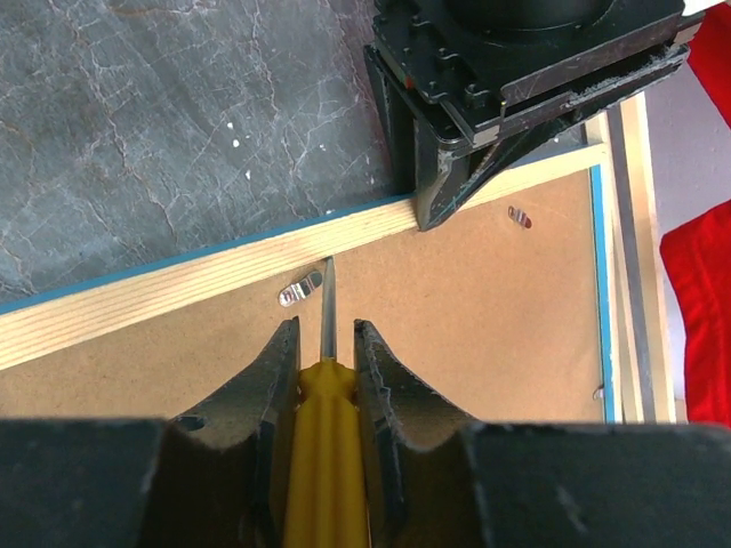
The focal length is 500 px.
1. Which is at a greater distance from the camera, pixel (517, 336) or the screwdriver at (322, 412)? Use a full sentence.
Of pixel (517, 336) and the screwdriver at (322, 412), the one with the larger depth is pixel (517, 336).
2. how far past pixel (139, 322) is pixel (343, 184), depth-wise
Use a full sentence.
Pixel (343, 184) is more remote from the camera than pixel (139, 322) by 67 mm.
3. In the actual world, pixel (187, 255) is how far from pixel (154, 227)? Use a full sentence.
The real-world distance between pixel (187, 255) and pixel (154, 227) is approximately 16 mm.
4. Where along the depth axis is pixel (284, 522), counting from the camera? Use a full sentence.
The camera sees pixel (284, 522) at a depth of 78 mm.
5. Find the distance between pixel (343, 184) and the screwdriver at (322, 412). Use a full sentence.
The Euclidean distance from pixel (343, 184) to the screwdriver at (322, 412) measures 158 mm.
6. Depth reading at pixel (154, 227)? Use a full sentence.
Pixel (154, 227) appears at a camera distance of 179 mm.
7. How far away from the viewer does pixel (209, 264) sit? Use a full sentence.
Pixel (209, 264) has a depth from the camera of 183 mm.
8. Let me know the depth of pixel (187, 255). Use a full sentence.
Pixel (187, 255) appears at a camera distance of 183 mm.
